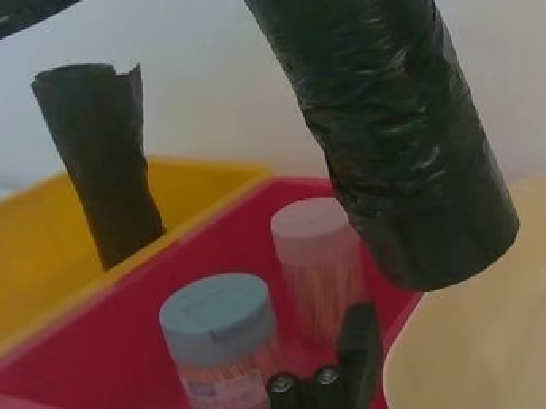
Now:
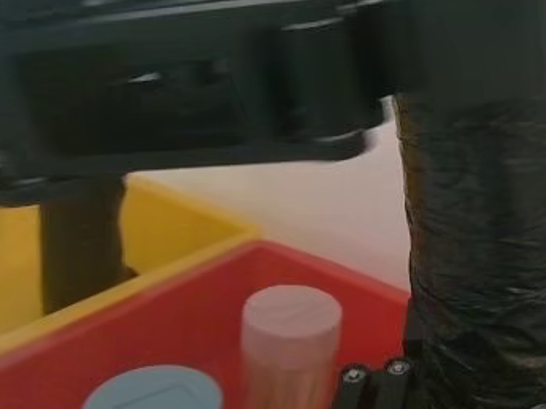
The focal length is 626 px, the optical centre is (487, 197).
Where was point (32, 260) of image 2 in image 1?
[87, 249]
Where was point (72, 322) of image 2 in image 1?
[132, 268]
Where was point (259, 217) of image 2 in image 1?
[269, 162]
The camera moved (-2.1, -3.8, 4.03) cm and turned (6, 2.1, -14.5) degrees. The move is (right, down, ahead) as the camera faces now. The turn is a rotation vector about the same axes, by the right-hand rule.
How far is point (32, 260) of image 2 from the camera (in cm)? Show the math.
Same point in image 1: (87, 249)
Lens distortion: too large to triangulate
Depth by eye ≈ 45.1 cm
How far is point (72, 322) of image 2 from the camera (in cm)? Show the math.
Same point in image 1: (132, 268)
Lens distortion: too large to triangulate
Depth by eye ≈ 30.1 cm
